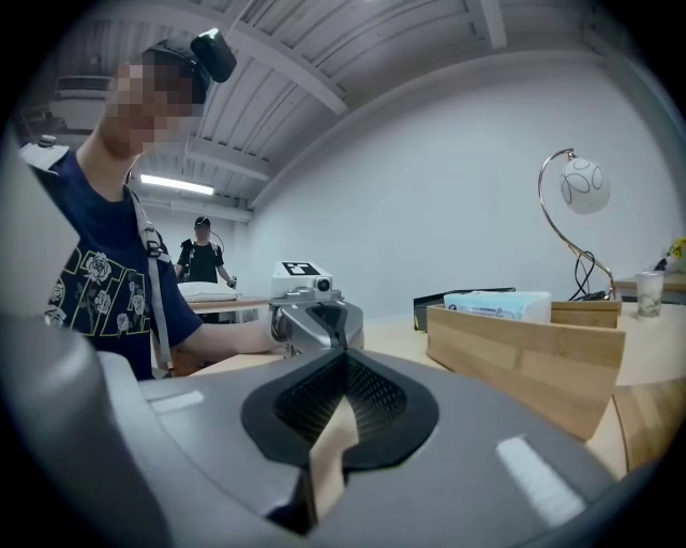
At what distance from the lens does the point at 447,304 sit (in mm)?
224

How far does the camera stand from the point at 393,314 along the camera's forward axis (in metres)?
1.17

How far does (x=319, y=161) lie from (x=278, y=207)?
95.7cm

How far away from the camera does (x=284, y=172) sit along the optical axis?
2.16 metres

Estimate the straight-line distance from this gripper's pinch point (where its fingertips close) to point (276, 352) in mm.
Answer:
248

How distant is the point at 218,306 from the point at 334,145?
2.02m

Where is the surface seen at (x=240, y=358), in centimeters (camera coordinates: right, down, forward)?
(-20.1, 16.4, 26.2)

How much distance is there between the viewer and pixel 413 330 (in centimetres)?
40.3

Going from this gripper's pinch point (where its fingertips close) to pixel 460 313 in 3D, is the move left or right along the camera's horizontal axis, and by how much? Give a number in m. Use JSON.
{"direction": "right", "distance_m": 0.149}

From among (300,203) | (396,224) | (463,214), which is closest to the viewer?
(463,214)

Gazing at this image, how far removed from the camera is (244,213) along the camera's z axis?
9.577 feet

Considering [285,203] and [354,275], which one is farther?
[285,203]

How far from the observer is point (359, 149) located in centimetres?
137.6

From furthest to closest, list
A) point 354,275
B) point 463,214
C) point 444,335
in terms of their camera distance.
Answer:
point 354,275 → point 463,214 → point 444,335

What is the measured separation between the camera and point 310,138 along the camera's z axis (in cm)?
176.7

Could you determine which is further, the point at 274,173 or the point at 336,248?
the point at 274,173

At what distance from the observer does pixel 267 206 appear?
8.203 feet

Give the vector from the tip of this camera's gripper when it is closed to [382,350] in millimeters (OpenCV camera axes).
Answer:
(80, 96, 185)

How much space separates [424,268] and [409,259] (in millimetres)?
123

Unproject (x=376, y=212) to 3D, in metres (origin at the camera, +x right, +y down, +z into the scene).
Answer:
(0.265, -0.503, 1.265)

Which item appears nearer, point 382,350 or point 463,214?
point 382,350

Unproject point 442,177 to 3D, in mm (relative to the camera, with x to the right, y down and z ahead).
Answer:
(687, -681, 938)

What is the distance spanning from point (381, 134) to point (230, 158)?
209.4 centimetres

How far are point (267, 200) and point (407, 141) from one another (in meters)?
2.36

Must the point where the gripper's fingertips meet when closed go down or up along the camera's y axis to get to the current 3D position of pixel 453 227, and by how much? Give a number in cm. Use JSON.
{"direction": "up", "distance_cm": 35.4}

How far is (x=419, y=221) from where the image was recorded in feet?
3.46

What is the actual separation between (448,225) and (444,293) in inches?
28.94
